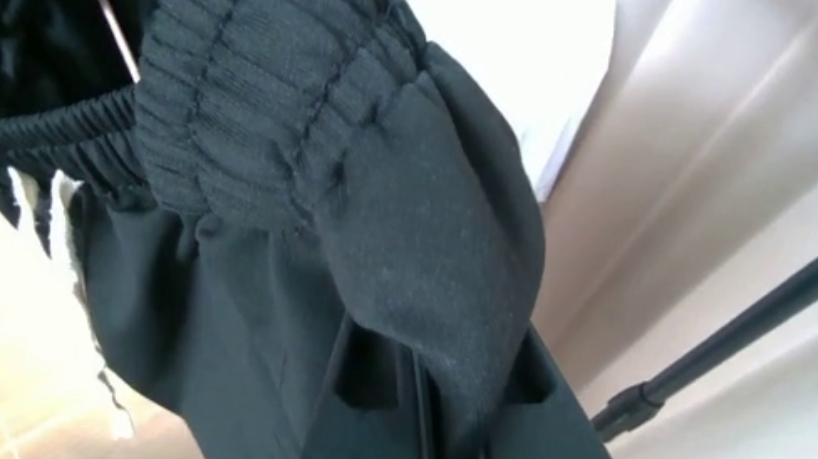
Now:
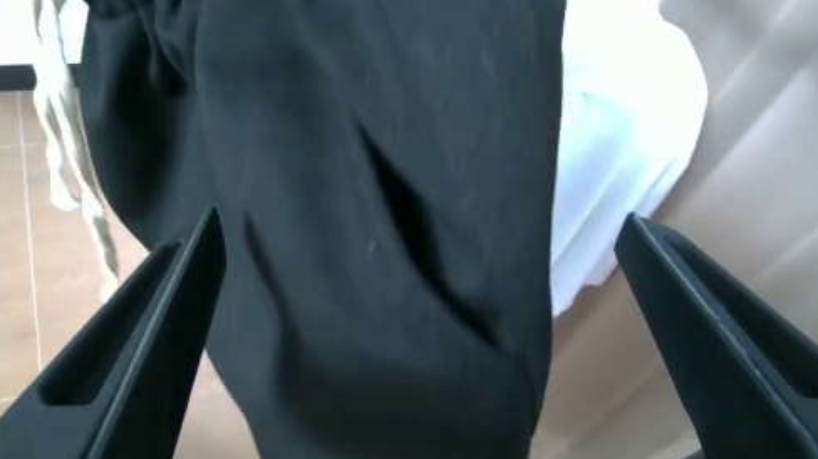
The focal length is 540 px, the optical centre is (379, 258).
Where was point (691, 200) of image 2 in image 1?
[615, 99]
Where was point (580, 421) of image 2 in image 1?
[550, 328]
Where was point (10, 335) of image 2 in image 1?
out of view
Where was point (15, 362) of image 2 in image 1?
out of view
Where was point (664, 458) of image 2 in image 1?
[634, 345]
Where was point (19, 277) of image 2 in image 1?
out of view
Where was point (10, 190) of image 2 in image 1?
out of view
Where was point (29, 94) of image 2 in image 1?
out of view
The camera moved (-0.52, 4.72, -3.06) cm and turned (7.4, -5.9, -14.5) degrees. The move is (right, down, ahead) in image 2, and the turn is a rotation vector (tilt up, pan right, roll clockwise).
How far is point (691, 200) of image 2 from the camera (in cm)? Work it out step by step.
Same point in image 1: (615, 99)
Lens distortion: small
Without the rotation = (615, 99) rotated by (-7.4, 5.9, 14.5) degrees = (703, 238)
Shift in y = 238 − 200 = 38 px
Pixels from centre = 238 − 258 = -20 px
Depth = (focal length × move down − pixels from centre × move ahead) / shift = (540 × 4.72 − (-20) × (-3.06)) / 38 = (2548.8 − 61.2) / 38 = 2487.6 / 38 = 65.5 cm
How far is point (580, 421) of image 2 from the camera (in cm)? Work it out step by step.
Same point in image 1: (550, 328)
Lens distortion: small
Without the rotation = (550, 328) rotated by (-7.4, 5.9, 14.5) degrees = (585, 455)
Shift in y = 455 − 421 = 34 px
Pixels from centre = 455 − 258 = 197 px
Depth = (focal length × move down − pixels from centre × move ahead) / shift = (540 × 4.72 − 197 × (-3.06)) / 34 = (2548.8 − (-602.82)) / 34 = 3151.62 / 34 = 92.7 cm
